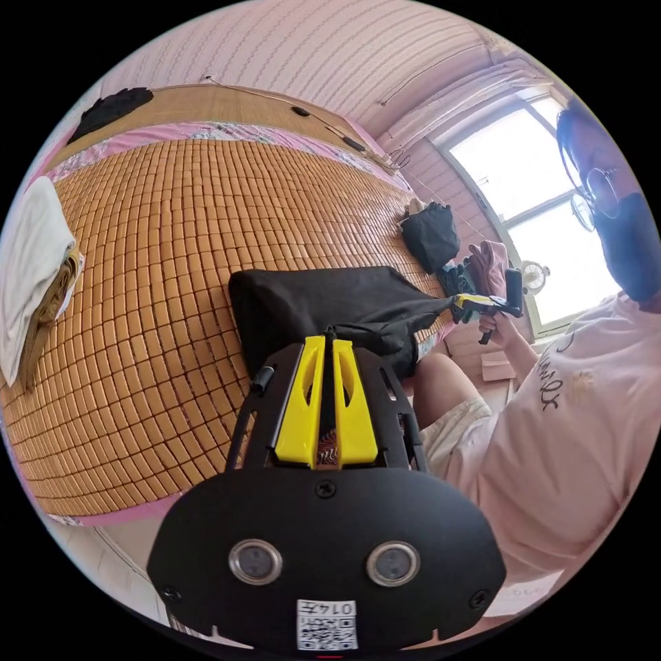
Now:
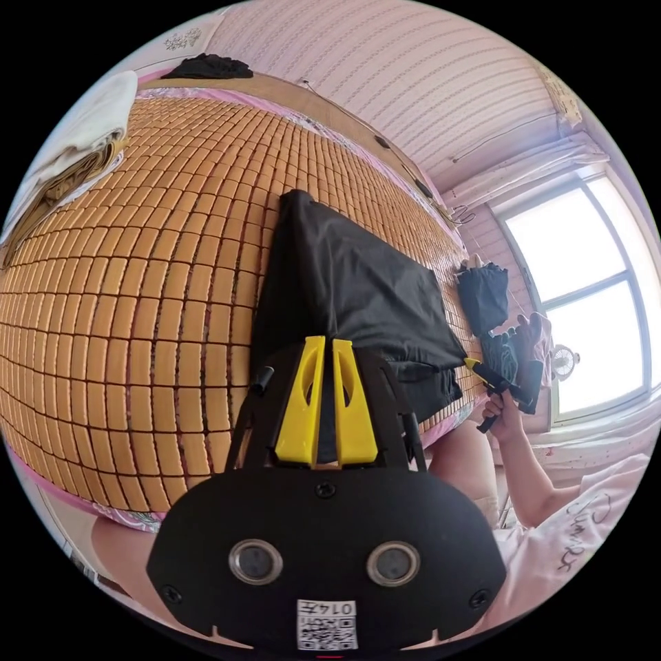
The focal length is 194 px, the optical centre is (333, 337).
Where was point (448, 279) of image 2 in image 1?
[390, 230]
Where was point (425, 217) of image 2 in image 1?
[358, 176]
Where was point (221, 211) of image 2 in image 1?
[183, 270]
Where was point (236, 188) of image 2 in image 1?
[184, 244]
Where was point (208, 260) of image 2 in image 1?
[193, 312]
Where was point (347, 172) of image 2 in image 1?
[268, 172]
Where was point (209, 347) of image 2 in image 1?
[218, 364]
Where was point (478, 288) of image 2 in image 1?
[420, 233]
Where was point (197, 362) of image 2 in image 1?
[214, 376]
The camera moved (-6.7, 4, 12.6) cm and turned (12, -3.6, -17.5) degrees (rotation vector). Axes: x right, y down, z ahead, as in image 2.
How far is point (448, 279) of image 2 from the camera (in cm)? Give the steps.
In image 1: (390, 230)
Lens distortion: too large to triangulate
Estimated depth ≈ 73.3 cm
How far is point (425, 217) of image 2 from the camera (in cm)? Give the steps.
In image 1: (358, 176)
Lens distortion: too large to triangulate
Estimated depth ≈ 82.2 cm
